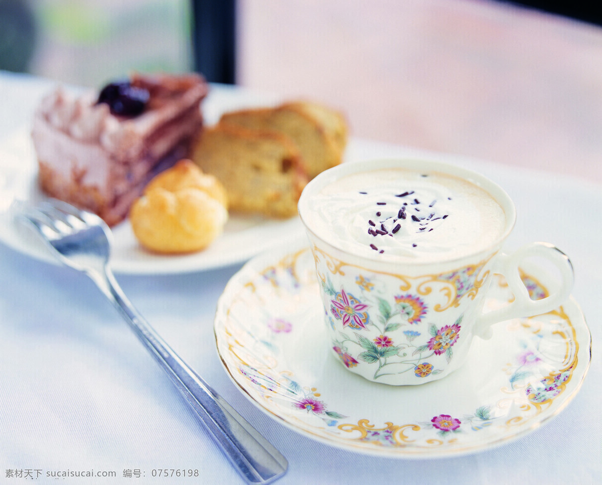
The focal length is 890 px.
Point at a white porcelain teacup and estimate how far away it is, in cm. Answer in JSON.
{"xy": [414, 265], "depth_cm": 31.4}
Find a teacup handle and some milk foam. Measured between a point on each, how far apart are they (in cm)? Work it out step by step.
Teacup handle: at (522, 292), depth ~ 33.8 cm
Milk foam: at (407, 215), depth ~ 34.1 cm
Offset across the image ~ 5.2 cm
Depth offset = 34.1 - 33.8 = 0.3 cm
Total distance = sqrt(offset across the image**2 + depth offset**2) = sqrt(5.2**2 + 0.3**2) = 5.2 cm
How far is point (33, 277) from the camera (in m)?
0.428
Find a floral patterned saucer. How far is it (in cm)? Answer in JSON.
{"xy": [389, 413], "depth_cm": 32.6}
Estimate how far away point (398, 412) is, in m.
0.326
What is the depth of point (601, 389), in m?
0.350
